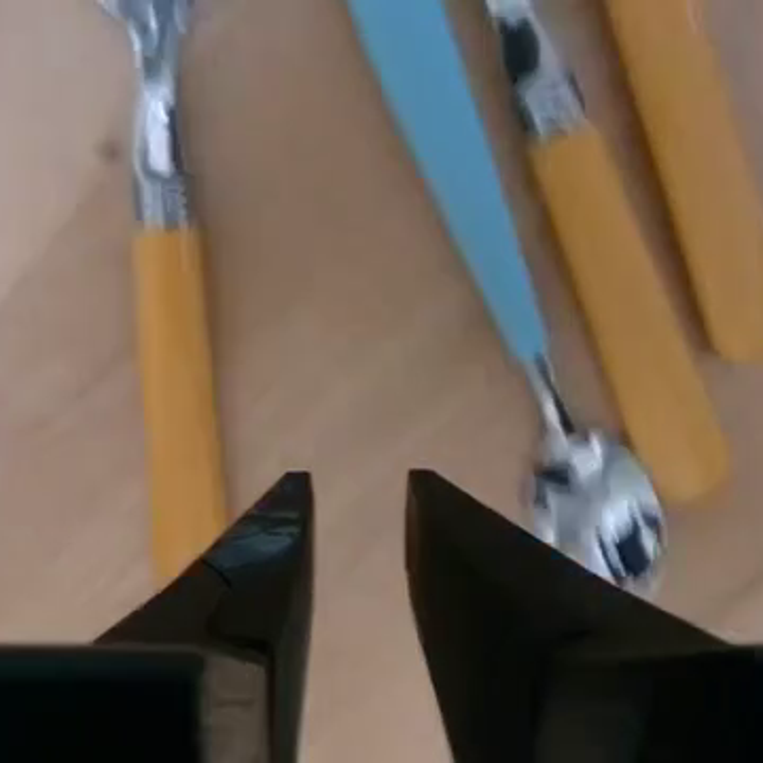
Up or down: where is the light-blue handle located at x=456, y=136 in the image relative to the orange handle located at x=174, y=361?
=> Up.
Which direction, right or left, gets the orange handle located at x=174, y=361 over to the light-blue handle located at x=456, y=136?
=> Right.
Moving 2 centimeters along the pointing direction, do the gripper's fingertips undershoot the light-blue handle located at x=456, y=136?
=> Yes.
